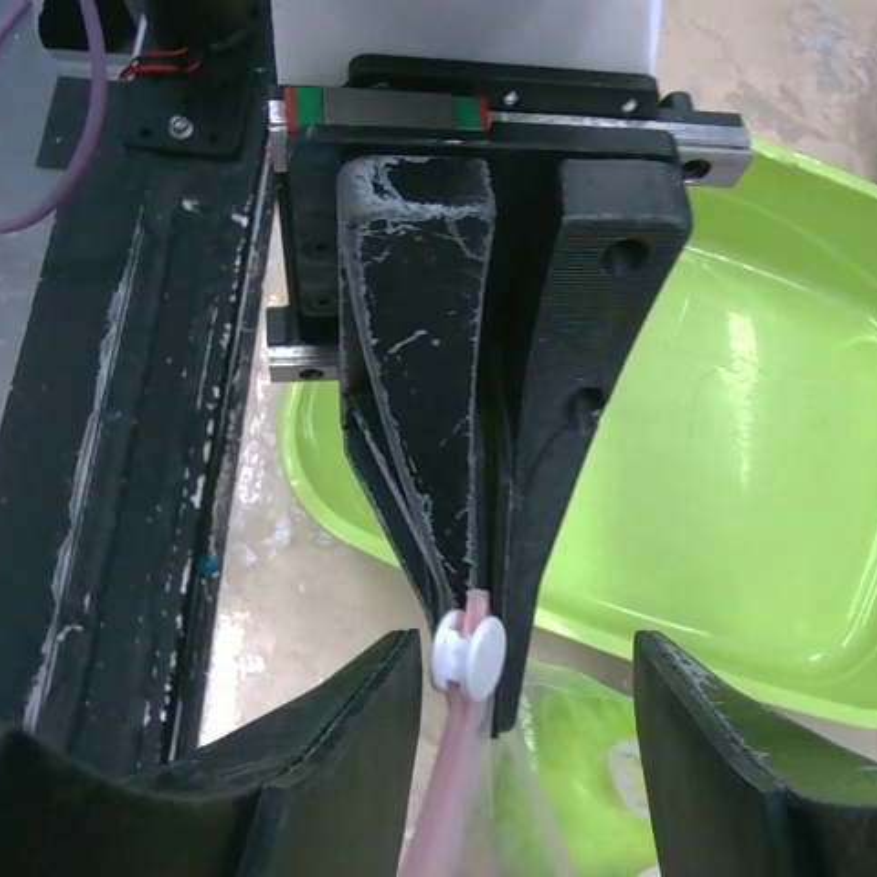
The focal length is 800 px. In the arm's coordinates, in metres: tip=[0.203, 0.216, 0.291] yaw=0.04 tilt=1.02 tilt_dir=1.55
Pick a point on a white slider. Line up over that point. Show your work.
White slider: pixel (468, 656)
Where the gripper would land: (519, 647)
Error right in the image ≈ -0.010 m
Error up in the image ≈ -0.002 m
Image right, in the arm's axes = (cos(yaw), sin(yaw)) = (cos(0.04), sin(0.04)) = (0.999, 0.040)
Image up, in the arm's axes = (-sin(yaw), cos(yaw)) = (-0.040, 0.999)
Move = error right × image right + error up × image up = -0.010 × (0.999, 0.040) + (-0.002) × (-0.040, 0.999) = (-0.010, -0.002) m
New position = tip + move = (0.203, 0.216) + (-0.010, -0.002) = (0.193, 0.214) m
Length of the move = √((-0.010)² + (-0.002)²) = 0.010 m
Already lined up (within 0.02 m)? 0.010 < 0.02, so yes
